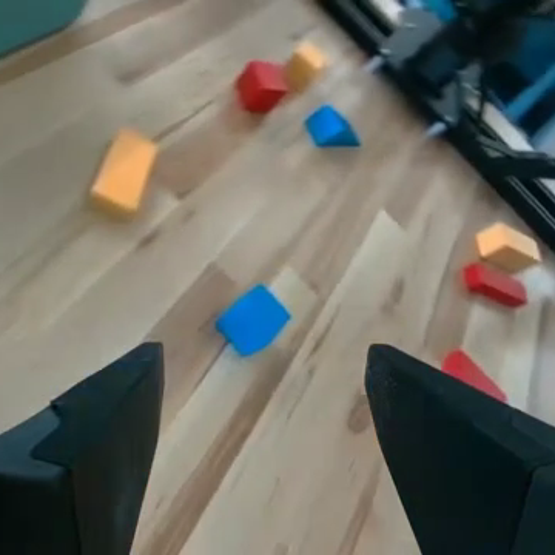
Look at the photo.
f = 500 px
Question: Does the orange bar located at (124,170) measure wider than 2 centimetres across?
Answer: yes

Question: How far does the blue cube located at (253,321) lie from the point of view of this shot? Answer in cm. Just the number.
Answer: 31.4

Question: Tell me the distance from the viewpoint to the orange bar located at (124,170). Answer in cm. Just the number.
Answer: 32.4

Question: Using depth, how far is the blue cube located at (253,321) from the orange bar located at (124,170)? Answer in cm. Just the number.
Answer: 12.8

